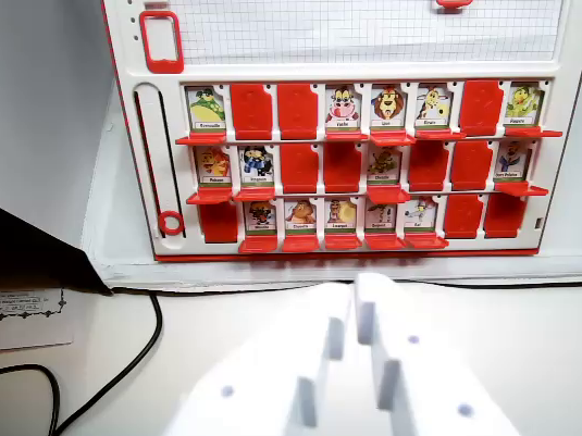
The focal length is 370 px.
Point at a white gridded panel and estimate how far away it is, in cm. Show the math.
Position in the image: (363, 26)
Endpoints: (181, 32), (556, 32)
Size in pixels = 556 - 181 = 375 px
Physical size ≈ 24.4 cm
Depth = focal length * physical size / size in pixels = 370 * 24.4 / 375 = 24.1 cm
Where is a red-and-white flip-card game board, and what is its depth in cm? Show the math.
Position in the image: (136, 131)
Endpoints: (128, 130), (569, 130)
Size in pixels = 569 - 128 = 441 px
Physical size ≈ 30.9 cm
Depth = focal length * physical size / size in pixels = 370 * 30.9 / 441 = 25.9 cm
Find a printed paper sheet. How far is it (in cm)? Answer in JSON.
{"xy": [11, 315], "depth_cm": 29.6}
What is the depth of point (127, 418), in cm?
26.8
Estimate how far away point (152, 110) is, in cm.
25.8
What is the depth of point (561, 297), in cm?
31.5
